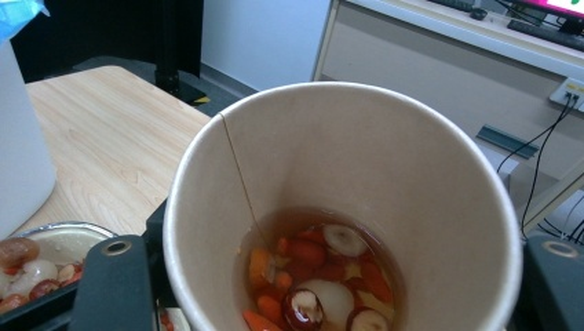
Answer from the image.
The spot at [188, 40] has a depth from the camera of 5.1 feet.
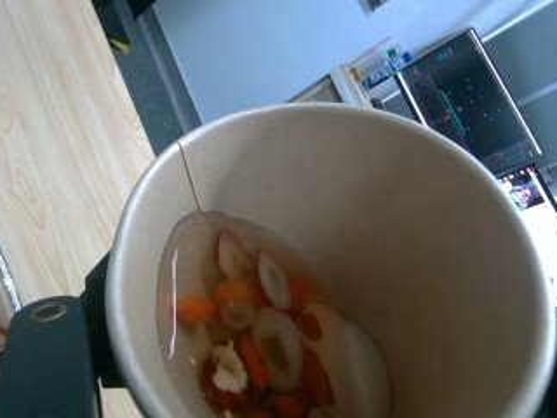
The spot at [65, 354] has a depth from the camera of 0.2 feet.
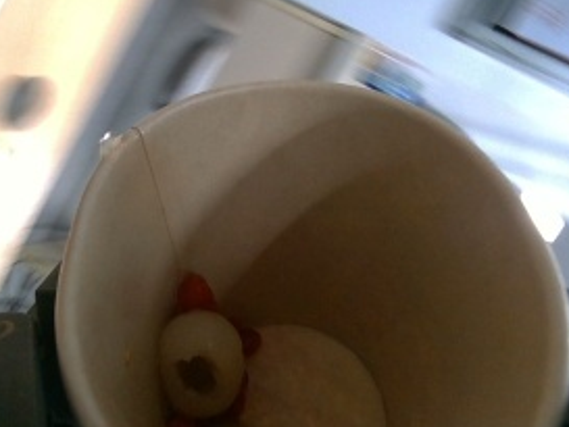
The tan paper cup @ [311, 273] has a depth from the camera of 0.5 feet.
